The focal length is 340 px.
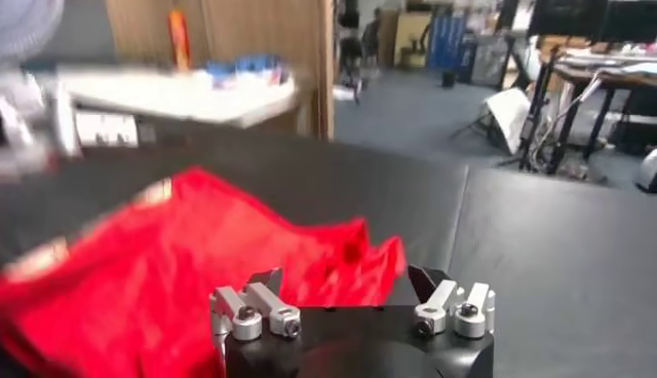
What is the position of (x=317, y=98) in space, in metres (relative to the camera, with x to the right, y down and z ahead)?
(-0.047, -0.340, 1.196)

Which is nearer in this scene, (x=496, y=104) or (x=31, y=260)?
(x=31, y=260)

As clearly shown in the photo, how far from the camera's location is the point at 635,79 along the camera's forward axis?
4.532 feet

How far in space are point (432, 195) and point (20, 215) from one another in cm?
54.9

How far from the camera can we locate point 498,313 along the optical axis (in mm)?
274

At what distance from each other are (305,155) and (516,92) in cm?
303.5

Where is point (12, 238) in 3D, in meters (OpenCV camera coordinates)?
(-0.369, 0.052, 0.389)

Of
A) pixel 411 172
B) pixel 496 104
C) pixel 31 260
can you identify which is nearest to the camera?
pixel 31 260

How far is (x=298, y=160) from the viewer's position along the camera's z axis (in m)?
0.598

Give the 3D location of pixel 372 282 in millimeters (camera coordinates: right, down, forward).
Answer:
(33, 71, 273)

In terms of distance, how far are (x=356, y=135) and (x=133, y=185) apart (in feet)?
10.133

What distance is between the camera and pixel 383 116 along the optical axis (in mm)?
4161

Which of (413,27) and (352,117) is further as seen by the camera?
(413,27)

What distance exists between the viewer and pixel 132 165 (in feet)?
1.965

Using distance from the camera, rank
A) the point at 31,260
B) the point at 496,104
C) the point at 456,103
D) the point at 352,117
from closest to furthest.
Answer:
the point at 31,260 → the point at 496,104 → the point at 352,117 → the point at 456,103

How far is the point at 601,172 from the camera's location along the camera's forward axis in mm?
2490

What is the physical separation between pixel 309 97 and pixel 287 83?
0.285ft

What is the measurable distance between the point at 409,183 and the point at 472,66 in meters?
5.689

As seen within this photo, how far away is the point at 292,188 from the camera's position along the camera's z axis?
0.496 metres

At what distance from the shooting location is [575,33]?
162.5 centimetres

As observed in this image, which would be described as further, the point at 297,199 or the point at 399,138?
the point at 399,138

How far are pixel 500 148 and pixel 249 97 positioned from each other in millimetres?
2649

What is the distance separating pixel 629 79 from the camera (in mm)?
1421
